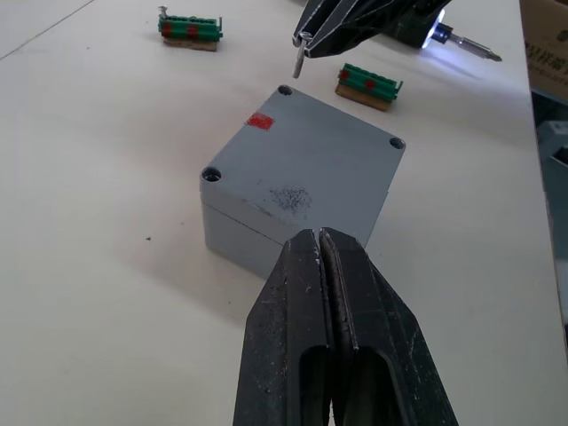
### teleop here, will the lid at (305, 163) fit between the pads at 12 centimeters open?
yes

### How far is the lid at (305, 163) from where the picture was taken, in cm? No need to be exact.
15

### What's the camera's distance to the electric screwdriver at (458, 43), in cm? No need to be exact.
33

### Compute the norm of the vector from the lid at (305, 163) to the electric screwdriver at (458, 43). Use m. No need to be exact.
0.27

